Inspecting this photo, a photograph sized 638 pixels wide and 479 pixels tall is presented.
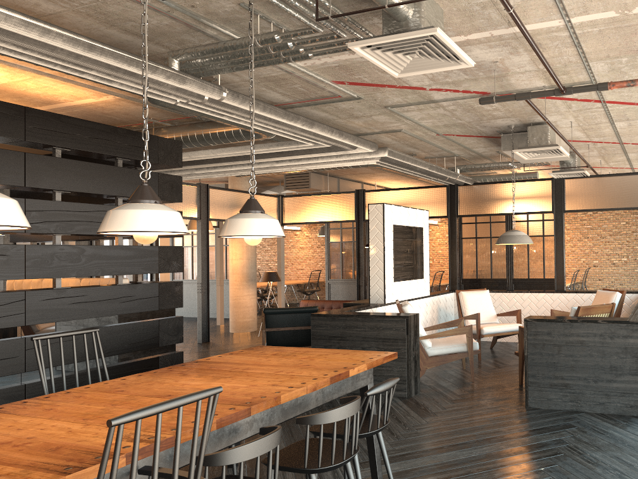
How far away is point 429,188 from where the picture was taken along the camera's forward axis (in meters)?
9.73

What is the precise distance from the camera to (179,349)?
31.2ft

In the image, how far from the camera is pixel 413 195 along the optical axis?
9.93 m

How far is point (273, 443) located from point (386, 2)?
2382mm

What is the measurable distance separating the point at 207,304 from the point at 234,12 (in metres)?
6.96

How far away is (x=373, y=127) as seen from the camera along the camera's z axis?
6954 millimetres

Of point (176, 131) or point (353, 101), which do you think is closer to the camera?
point (353, 101)

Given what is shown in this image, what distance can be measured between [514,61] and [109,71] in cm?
299

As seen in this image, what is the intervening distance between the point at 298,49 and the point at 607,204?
6.13m

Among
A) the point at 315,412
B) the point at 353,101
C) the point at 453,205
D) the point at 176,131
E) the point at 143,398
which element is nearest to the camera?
the point at 143,398

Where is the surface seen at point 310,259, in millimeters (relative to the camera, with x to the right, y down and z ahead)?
(-190, 612, 17316)

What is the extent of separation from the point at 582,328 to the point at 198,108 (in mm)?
3865

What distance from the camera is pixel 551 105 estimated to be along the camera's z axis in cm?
548

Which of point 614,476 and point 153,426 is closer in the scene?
point 153,426

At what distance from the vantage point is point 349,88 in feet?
17.8

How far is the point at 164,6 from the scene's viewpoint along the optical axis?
395cm

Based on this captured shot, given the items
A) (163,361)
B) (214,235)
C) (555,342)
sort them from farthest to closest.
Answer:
(214,235), (163,361), (555,342)

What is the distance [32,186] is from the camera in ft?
17.8

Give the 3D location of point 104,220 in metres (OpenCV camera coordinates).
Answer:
(-0.89, -0.08, 2.71)

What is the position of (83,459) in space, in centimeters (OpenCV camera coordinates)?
(-72, 72, 202)

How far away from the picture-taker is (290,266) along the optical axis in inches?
700

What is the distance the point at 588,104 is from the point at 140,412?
5.37 meters

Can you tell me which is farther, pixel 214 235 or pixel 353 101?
pixel 214 235
